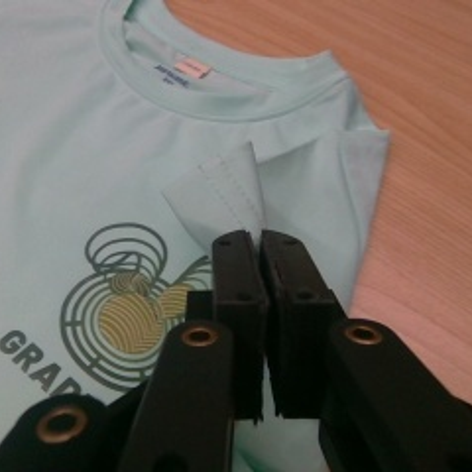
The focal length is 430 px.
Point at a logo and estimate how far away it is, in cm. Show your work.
Location: (122, 309)
Endpoints: (91, 373), (160, 239)
Size in pixels = √((160 − 91)² + (373 − 239)²) = 151 px
Real size ≈ 5.8 cm
Distance = focal length × real size / size in pixels = 430 × 5.8 / 151 = 16.5 cm
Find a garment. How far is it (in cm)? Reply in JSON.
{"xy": [30, 170], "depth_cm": 19.3}
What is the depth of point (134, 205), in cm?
18.5
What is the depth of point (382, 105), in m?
0.22
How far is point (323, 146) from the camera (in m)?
0.20
